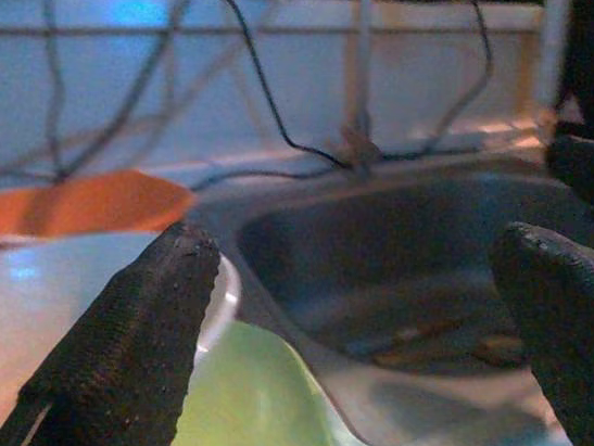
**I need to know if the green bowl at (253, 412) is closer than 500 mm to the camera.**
yes

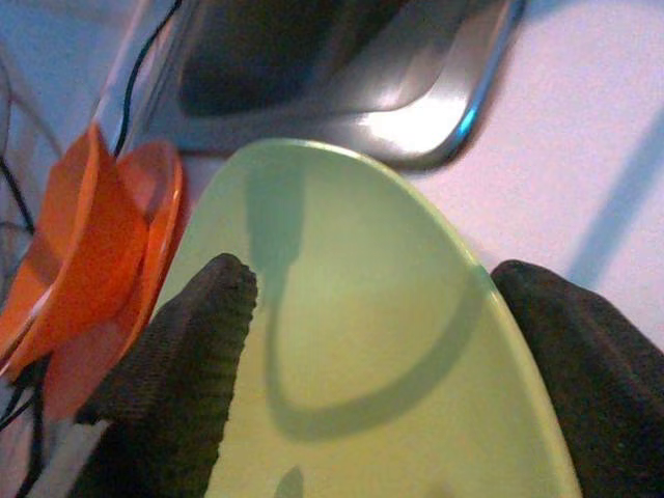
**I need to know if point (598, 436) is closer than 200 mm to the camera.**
yes

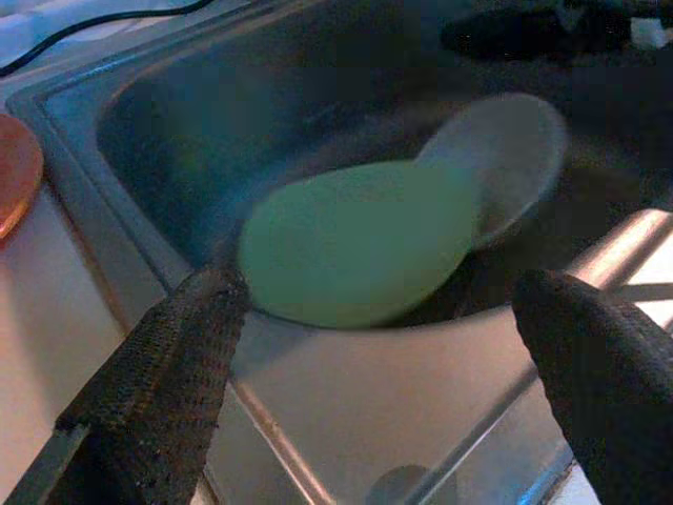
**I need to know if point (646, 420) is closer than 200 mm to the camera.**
yes

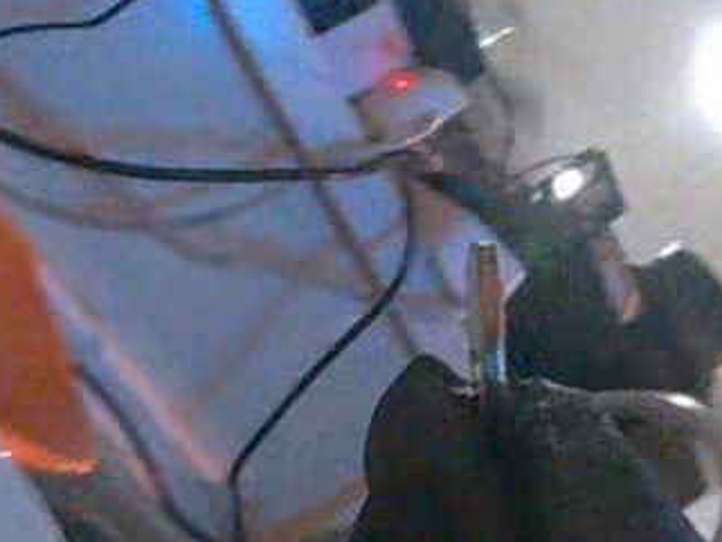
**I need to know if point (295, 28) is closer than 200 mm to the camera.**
no

